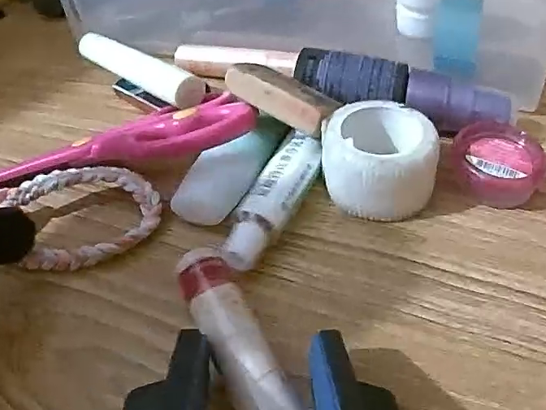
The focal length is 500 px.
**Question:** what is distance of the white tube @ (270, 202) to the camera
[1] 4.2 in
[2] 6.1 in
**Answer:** [2] 6.1 in

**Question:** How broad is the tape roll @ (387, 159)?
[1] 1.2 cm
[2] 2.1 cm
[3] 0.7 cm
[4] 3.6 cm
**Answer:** [4] 3.6 cm

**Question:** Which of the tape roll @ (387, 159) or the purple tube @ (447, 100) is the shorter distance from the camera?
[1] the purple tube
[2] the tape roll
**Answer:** [2] the tape roll

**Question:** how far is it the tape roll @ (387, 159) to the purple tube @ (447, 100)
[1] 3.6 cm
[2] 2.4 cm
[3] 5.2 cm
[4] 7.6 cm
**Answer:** [3] 5.2 cm

